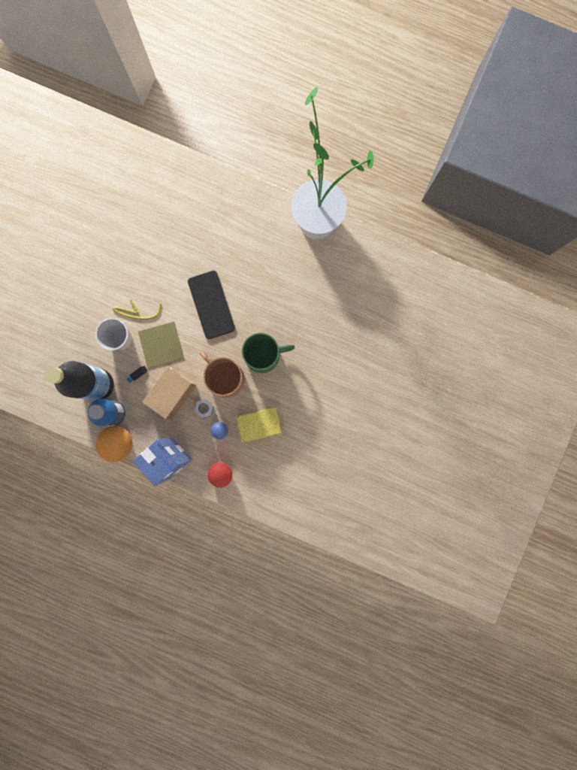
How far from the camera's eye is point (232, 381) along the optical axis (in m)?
1.563

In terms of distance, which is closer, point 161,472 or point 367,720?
point 161,472

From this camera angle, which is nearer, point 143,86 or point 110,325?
point 110,325

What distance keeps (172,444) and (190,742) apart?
1517 mm

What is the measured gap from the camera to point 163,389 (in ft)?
4.863

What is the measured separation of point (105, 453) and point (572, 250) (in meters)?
1.936

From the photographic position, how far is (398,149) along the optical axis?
2568 millimetres

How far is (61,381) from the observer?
4.232ft

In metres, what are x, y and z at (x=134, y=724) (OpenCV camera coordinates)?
(-0.559, 1.234, 2.442)

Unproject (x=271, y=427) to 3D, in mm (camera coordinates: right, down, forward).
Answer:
(-38, 97, 1529)

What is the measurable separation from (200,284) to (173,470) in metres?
0.454

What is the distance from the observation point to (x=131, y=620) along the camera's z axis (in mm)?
2464

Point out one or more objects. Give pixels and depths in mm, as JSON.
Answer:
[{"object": "mug", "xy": [262, 352], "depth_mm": 1567}, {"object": "bottle", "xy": [80, 380], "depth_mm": 1354}]

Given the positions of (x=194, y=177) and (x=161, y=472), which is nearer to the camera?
(x=161, y=472)

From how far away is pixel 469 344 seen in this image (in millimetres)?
1572

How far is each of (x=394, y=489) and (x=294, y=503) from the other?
232mm

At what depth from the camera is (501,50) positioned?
86.10 inches

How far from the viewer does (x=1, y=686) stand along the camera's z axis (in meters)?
2.450
